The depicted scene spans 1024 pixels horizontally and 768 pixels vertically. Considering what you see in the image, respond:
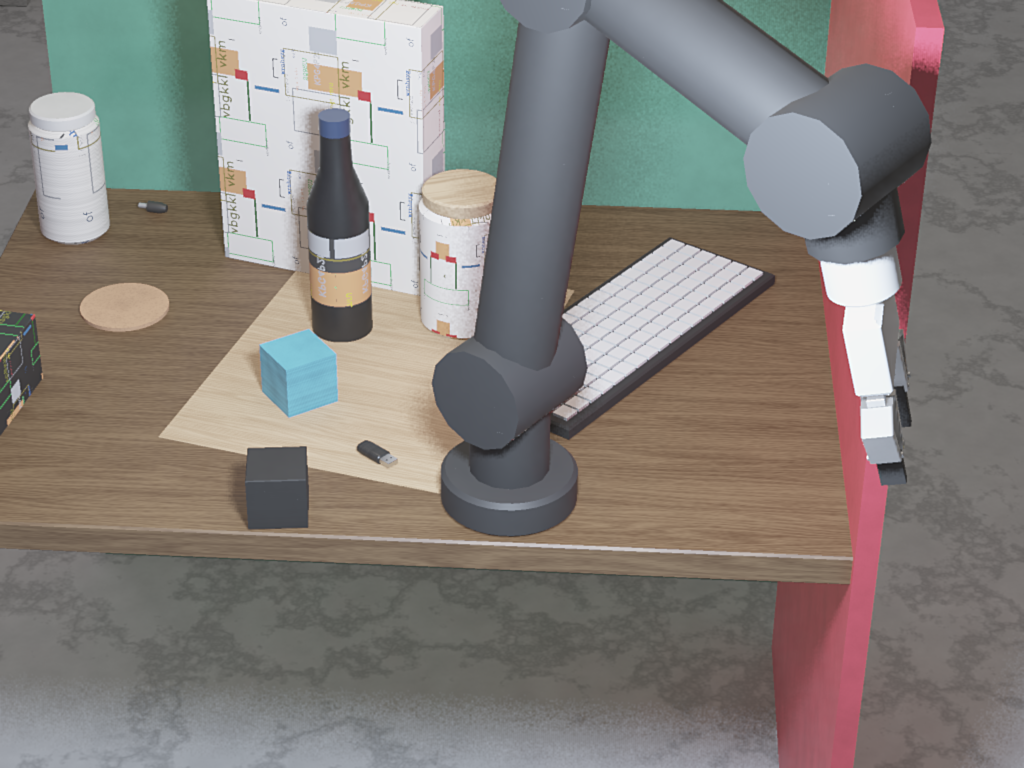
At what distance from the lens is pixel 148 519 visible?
6.282 ft

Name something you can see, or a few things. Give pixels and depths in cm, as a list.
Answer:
- jar [68, 168]: 226.6 cm

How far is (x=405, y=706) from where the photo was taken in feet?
8.656

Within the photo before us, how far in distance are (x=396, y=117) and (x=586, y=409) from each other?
348 mm

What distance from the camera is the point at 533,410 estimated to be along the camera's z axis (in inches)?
72.22

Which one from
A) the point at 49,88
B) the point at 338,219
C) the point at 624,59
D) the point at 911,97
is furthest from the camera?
the point at 49,88

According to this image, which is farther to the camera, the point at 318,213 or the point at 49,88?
the point at 49,88

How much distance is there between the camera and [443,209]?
209.0cm

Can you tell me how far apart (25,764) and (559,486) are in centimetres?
95.2

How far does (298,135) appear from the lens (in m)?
2.188

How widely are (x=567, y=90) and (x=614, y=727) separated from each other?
3.731 ft

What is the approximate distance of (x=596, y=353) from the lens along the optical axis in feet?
6.941

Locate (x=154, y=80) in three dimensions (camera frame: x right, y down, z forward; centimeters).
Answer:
(-40.6, -34.5, 251.1)

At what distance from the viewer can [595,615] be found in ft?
9.141

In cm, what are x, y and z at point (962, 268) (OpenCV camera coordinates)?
(72.0, -18.5, 353.3)

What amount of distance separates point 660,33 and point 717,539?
51.6cm

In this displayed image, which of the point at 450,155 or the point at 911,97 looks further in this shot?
the point at 450,155

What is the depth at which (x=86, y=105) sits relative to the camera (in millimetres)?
2267
